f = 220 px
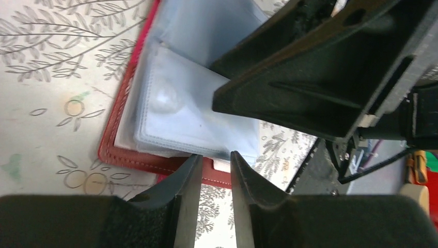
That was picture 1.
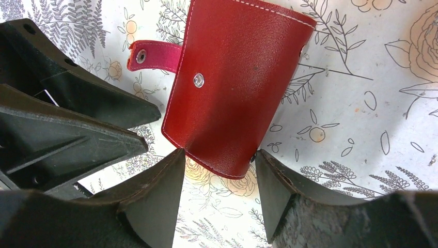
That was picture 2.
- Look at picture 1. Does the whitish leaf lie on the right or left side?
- left
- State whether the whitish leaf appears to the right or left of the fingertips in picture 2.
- right
